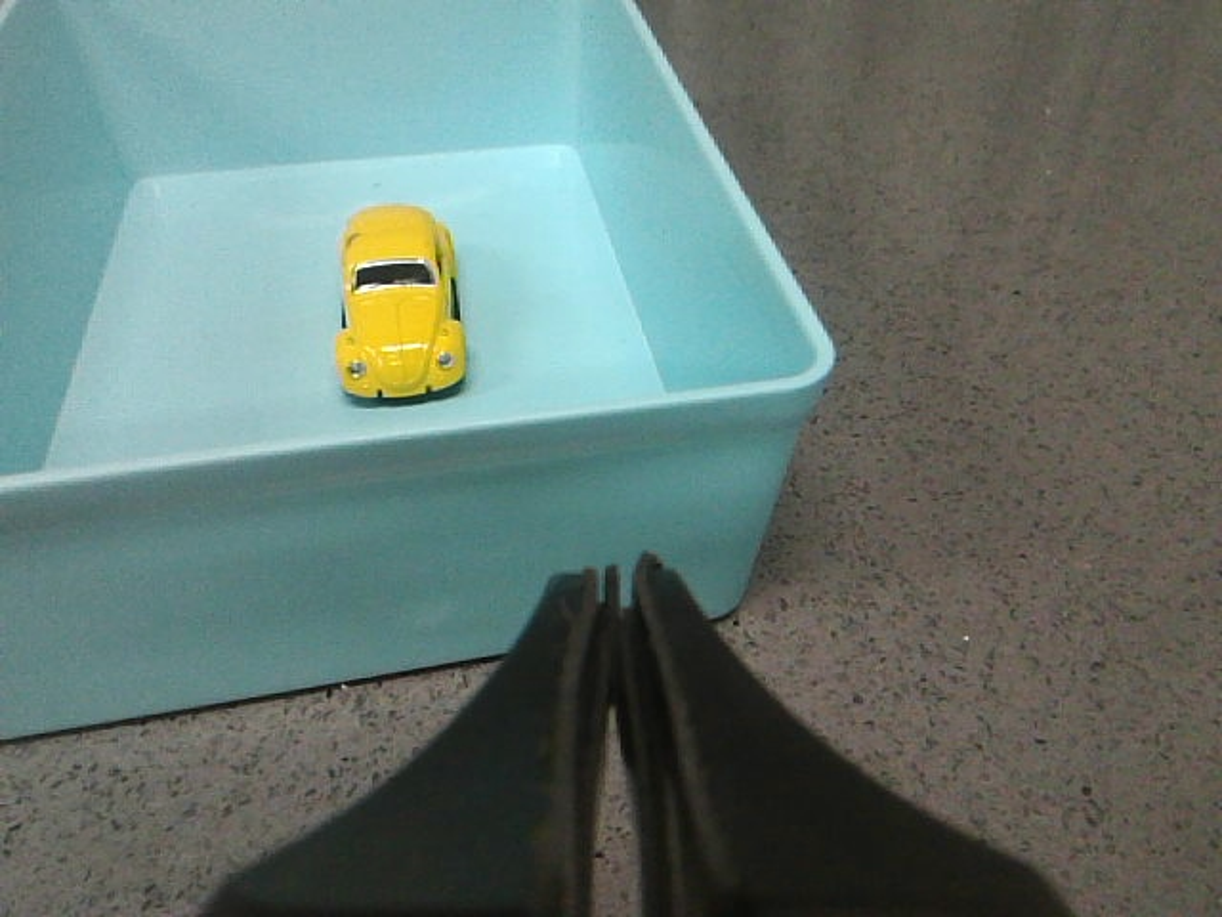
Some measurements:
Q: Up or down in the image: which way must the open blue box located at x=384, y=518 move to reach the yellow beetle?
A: Up
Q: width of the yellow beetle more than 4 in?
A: No
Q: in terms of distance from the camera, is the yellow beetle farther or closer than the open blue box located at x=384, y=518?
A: Farther
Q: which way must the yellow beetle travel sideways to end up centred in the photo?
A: Right
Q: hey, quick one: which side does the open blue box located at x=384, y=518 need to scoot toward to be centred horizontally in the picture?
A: Right
